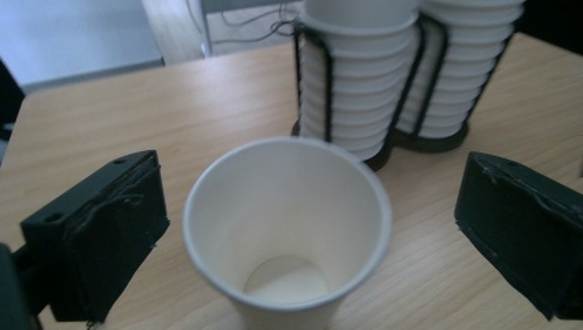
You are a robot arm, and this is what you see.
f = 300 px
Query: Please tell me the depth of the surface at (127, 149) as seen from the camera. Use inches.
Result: 12.3 in
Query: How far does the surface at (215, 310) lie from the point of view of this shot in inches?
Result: 7.9 in
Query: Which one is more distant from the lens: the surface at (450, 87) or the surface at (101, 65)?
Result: The surface at (101, 65)
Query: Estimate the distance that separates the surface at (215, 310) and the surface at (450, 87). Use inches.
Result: 10.6 in
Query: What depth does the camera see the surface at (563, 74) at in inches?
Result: 17.2 in
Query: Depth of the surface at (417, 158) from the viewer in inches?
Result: 12.1 in
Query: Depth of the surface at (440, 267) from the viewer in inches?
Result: 8.8 in
